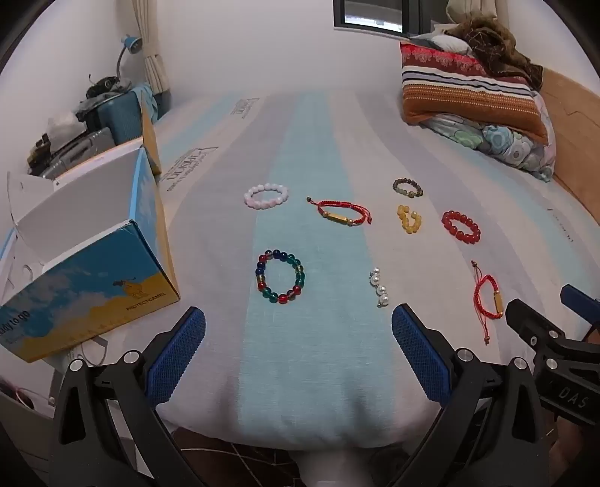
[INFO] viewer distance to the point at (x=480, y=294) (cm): 22.6
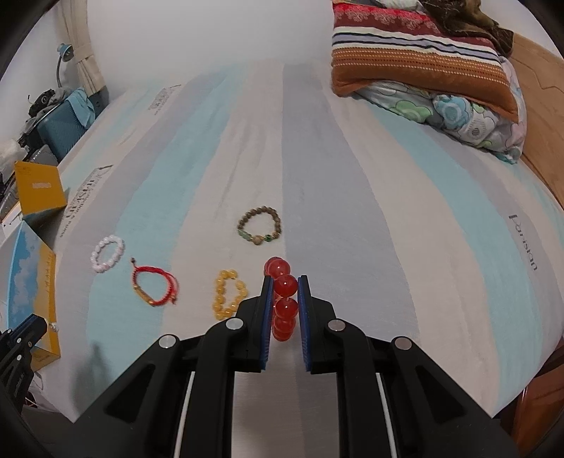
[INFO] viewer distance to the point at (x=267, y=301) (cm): 9.2
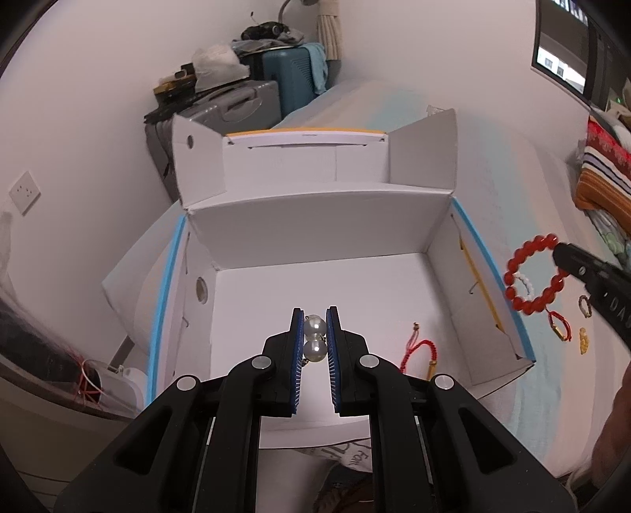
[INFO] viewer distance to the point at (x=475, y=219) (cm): 42.3
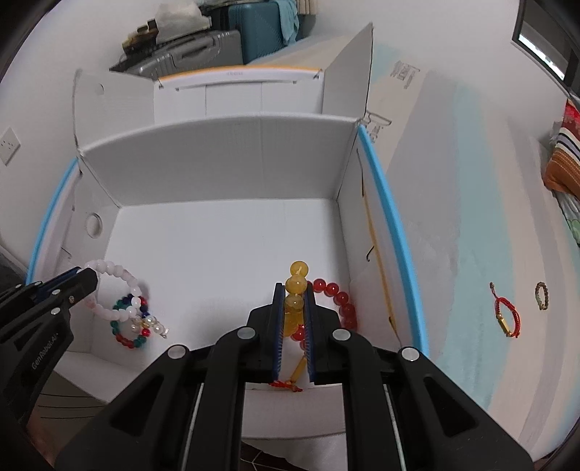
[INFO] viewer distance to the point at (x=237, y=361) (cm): 6.0
